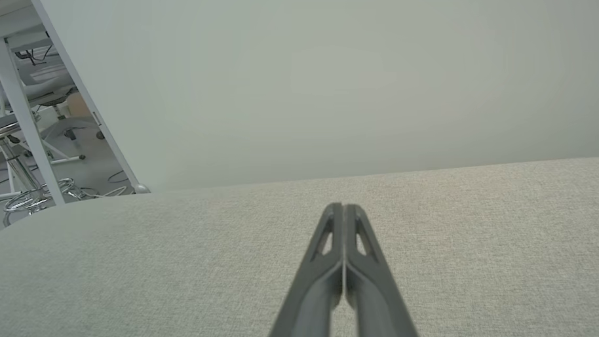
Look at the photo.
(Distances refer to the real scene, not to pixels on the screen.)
distance between pixel (85, 121) and pixel (47, 99): 307mm.
depth of pixel (513, 299): 216mm.
pixel (85, 121) observed depth: 2713mm.
camera range to pixel (25, 165): 1507mm.
pixel (47, 99) depth: 2454mm.
depth reading for pixel (461, 141): 584mm.
depth reading for pixel (192, 67): 697mm.
estimated depth of pixel (380, 204): 364mm.
